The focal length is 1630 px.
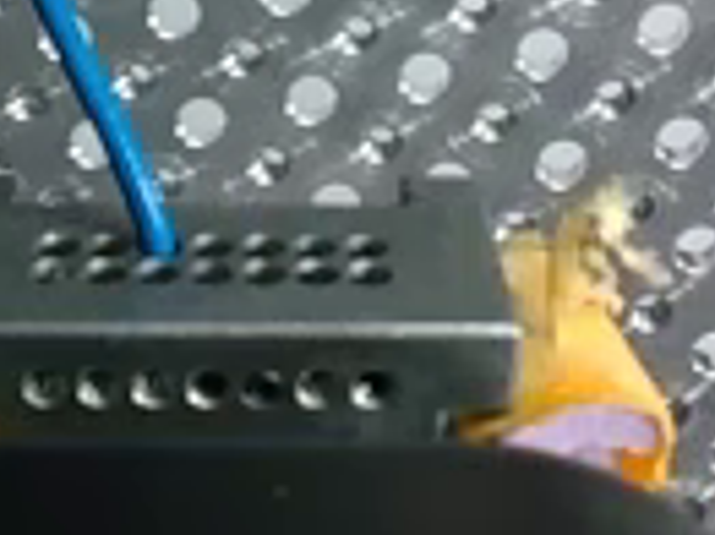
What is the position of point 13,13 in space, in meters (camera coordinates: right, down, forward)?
(-0.060, -0.044, 0.279)

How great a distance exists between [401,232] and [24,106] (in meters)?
0.18

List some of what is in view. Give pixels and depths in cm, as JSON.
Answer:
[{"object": "connector", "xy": [199, 302], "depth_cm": 11.7}]

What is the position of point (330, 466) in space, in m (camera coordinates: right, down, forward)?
(-0.002, 0.011, 0.090)

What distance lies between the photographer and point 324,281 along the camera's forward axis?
119 millimetres

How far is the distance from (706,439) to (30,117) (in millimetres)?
134

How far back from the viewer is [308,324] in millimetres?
115

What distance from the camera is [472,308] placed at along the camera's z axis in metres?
0.12

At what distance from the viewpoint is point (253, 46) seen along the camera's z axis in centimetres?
27.9

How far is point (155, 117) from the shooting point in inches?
11.22

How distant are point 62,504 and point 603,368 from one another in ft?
0.16

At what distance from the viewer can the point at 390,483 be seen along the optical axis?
0.291 feet

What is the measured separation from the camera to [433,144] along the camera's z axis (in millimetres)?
284

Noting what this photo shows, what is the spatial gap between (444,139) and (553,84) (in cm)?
2.1

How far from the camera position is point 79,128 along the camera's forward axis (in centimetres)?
28.6
